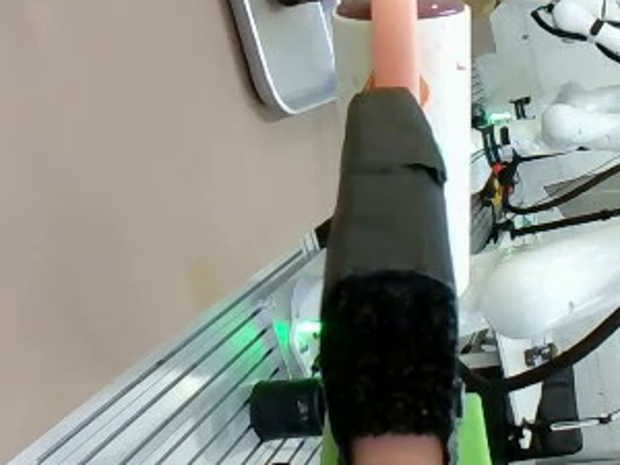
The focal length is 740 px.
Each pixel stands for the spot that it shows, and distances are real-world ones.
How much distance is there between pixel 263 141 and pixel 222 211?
135 millimetres

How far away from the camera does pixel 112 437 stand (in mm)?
707

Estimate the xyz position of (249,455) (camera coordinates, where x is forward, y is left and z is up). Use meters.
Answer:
(0.918, 0.081, -0.282)

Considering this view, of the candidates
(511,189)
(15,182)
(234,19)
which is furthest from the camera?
(511,189)

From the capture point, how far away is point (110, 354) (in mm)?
528

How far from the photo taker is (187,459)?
807 millimetres

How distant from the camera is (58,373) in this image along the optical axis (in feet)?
1.57

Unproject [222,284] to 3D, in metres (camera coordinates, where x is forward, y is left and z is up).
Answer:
(0.682, 0.081, -0.047)

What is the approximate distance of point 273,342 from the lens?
104.0cm

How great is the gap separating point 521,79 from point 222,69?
296.9cm

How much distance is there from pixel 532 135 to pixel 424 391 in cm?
219.9

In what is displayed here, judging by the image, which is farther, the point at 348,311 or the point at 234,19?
the point at 234,19

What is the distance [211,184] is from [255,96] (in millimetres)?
155

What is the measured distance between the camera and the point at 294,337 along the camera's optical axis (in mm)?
1057

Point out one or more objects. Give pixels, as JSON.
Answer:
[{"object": "lint roller", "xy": [393, 240]}]

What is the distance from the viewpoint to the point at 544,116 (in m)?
2.12

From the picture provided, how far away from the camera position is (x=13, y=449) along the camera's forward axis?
1.402ft

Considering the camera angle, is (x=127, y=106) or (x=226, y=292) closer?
(x=127, y=106)
